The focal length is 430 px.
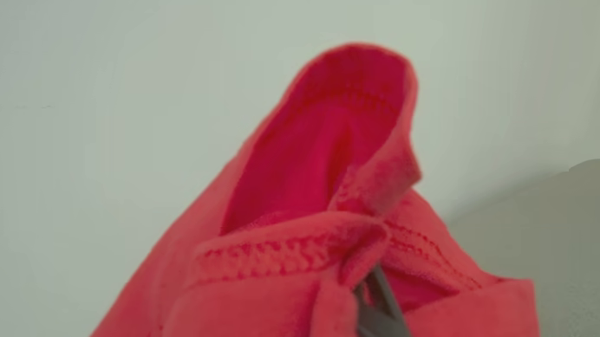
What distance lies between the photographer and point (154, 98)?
1.532ft

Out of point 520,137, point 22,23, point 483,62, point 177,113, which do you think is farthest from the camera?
point 520,137

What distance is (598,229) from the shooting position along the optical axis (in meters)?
0.713

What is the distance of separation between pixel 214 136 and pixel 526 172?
0.952 m

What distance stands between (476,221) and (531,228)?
9.4 cm

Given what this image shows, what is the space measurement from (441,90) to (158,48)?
1.680ft

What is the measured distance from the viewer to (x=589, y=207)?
0.804 m

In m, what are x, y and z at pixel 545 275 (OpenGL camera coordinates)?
(0.355, -0.155, -0.571)

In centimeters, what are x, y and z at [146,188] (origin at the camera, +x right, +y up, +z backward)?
(-16.9, -2.3, -49.1)

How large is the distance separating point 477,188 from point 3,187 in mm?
901

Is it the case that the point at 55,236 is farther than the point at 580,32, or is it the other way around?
the point at 580,32

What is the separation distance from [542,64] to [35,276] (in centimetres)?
105.8

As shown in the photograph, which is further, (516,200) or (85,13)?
(516,200)

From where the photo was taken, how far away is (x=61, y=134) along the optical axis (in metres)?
0.423

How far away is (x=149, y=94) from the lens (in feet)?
1.518

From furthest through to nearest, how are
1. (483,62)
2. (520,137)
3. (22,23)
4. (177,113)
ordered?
(520,137) → (483,62) → (177,113) → (22,23)

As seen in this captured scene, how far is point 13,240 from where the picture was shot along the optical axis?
425mm

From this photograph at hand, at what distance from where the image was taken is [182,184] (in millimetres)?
518

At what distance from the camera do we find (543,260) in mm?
607

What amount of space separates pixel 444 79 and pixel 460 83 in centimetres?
5.8

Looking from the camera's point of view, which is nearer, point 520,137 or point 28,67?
point 28,67

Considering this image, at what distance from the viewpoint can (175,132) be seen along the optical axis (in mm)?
493

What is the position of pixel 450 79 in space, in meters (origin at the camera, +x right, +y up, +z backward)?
(0.279, 0.166, -0.772)
